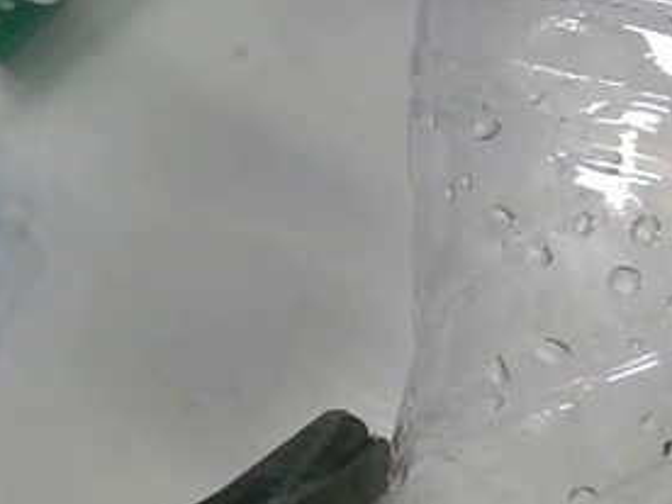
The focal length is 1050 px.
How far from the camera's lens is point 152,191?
36.6cm

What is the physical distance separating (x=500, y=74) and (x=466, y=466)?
3.8cm

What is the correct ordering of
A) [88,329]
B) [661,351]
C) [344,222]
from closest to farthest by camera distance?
[661,351]
[344,222]
[88,329]

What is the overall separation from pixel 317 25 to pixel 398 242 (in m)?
0.075

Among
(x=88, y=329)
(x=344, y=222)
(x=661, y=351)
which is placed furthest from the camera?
(x=88, y=329)

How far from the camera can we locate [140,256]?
0.365m

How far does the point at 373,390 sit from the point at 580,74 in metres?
0.236

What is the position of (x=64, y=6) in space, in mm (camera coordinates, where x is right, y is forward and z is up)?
(-89, 390, 83)

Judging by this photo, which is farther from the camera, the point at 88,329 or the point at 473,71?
the point at 88,329

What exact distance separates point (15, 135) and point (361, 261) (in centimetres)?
13.9

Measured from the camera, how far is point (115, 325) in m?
0.367

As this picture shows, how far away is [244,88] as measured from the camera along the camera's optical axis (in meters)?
0.354

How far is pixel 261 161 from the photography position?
34.8 centimetres

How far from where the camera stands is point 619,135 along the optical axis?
0.301ft

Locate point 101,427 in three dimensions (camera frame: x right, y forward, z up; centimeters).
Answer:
(-7.4, 36.5, -5.8)

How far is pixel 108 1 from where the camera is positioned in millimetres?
383

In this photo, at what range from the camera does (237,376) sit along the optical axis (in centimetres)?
34.4

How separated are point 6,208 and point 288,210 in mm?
108

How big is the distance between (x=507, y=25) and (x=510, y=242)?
0.065 ft

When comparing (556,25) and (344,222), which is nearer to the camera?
(556,25)

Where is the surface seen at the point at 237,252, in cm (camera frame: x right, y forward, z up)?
(-2.9, 34.9, 0.0)

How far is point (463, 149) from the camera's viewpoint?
0.102 m

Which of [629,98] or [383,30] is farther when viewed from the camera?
[383,30]
